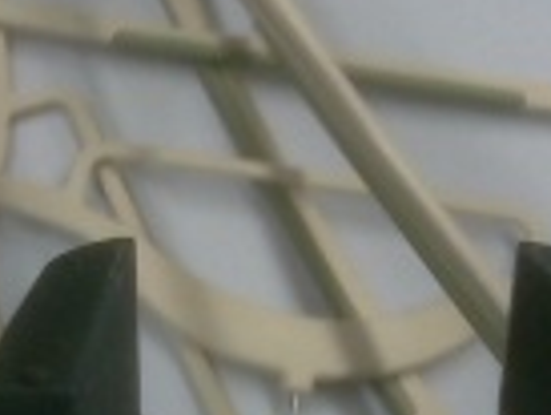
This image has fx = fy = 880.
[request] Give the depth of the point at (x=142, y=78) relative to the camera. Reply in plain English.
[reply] From the lens, the point at (x=142, y=78) is about 31.1 cm away.
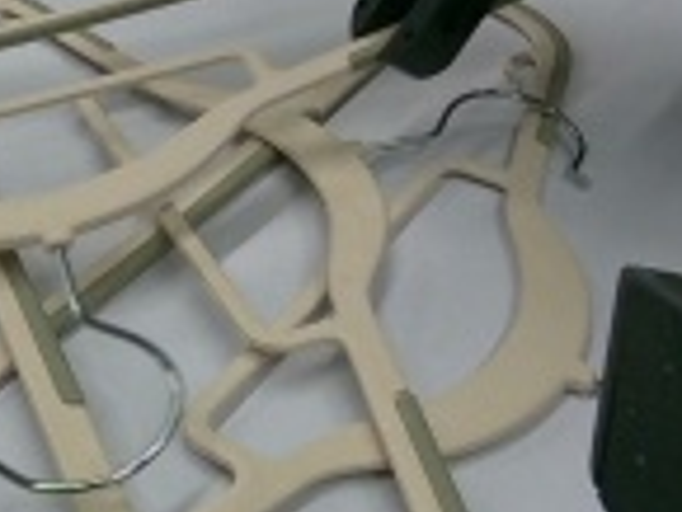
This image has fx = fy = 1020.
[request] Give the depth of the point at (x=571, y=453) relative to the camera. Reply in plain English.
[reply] From the lens, the point at (x=571, y=453) is about 25.7 cm away.
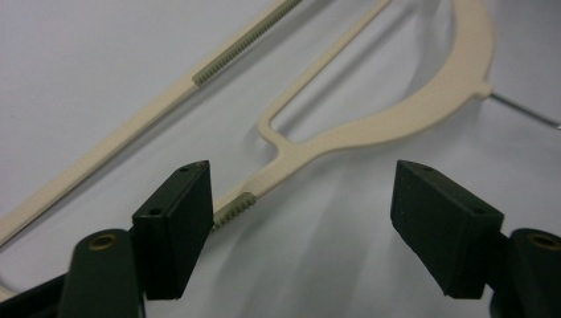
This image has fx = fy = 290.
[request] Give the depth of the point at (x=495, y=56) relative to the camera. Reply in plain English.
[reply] From the lens, the point at (x=495, y=56) is about 16.9 cm away.
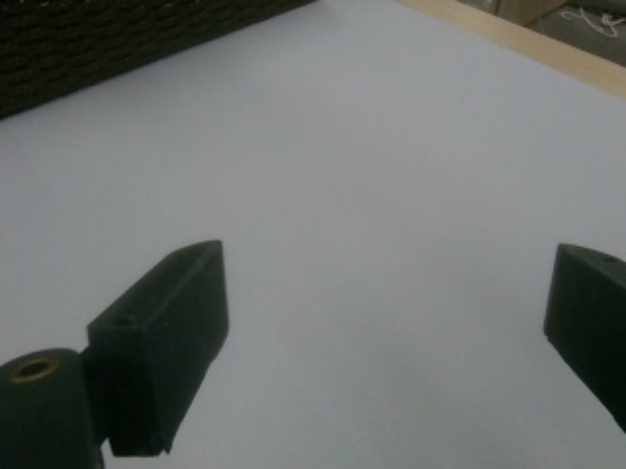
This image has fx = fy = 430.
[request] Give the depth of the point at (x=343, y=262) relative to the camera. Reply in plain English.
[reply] From the lens, the point at (x=343, y=262) is about 24.9 cm away.
